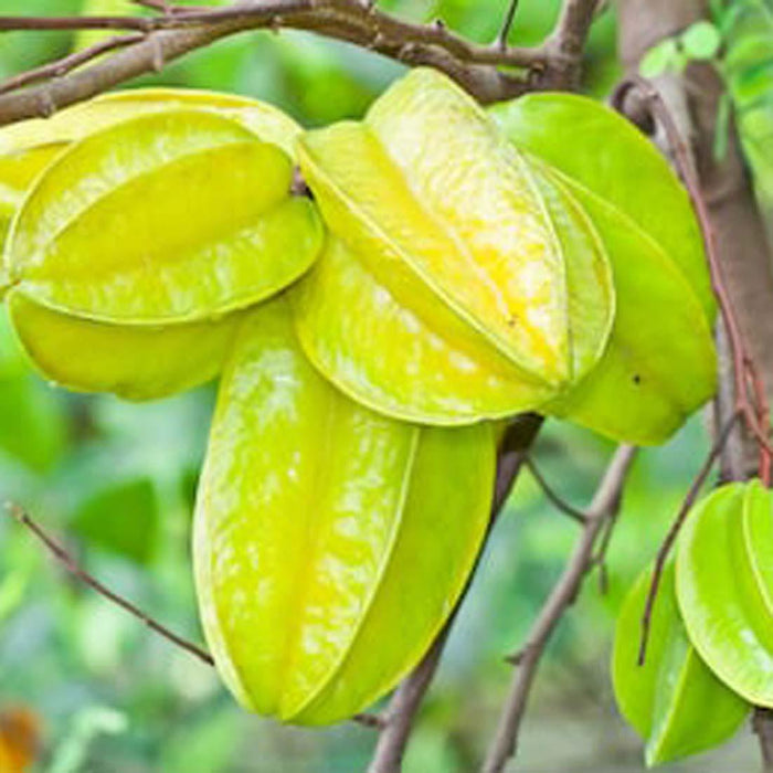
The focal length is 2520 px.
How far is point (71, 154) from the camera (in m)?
0.506
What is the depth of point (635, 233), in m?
0.540
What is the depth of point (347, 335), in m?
0.507
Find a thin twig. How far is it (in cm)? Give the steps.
Position in the image: (719, 284)
Opposite edges: (643, 78), (769, 483)
Size in the image = sqrt((769 - 643)^2 + (483 - 78)^2) = 424 px
Actual size: about 9.6 cm
Distance from the camera = focal length * actual size / size in the image = 2520 * 9.6 / 424 = 57.1 cm
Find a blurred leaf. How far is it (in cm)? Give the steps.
Position in the image: (122, 519)
Opposite edges: (72, 519), (158, 519)
Size in the image = 158 - 72 = 86 px
Actual size: about 3.3 cm
Distance from the camera = focal length * actual size / size in the image = 2520 * 3.3 / 86 = 96.7 cm
